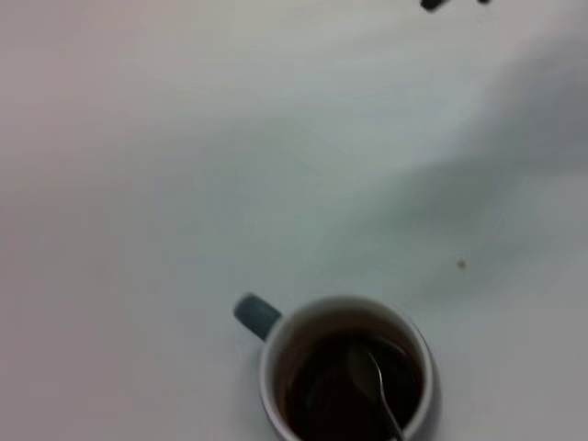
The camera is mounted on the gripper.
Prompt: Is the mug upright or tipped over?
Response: Upright

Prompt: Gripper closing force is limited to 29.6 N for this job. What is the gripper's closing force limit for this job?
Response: 29.6 N

Prompt: Tell me the distance between the camera and the surface at x=355, y=177. Use a full sentence.
Response: The z-distance from the camera to the surface at x=355, y=177 is 40.0 cm.

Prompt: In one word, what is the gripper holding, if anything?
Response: Nothing

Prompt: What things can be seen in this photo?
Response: A mug of dark liquid with a spoon in it, a small brown speck and a bit of something black at the top edge, all on a pale surface.

Prompt: How far would I have to move to get from the tabletop at x=277, y=165 to the surface at x=453, y=186 in a straight line? Use a full sentence.
Response: A string stretched from the tabletop at x=277, y=165 to the surface at x=453, y=186 would measure 12.7 cm.

Prompt: Between the tabletop at x=277, y=165 and the surface at x=586, y=401, what's closest to the camera? Use a full sentence.
Response: Comparing how far the tabletop at x=277, y=165 and the surface at x=586, y=401 are from the camera, the nearer is the surface at x=586, y=401.

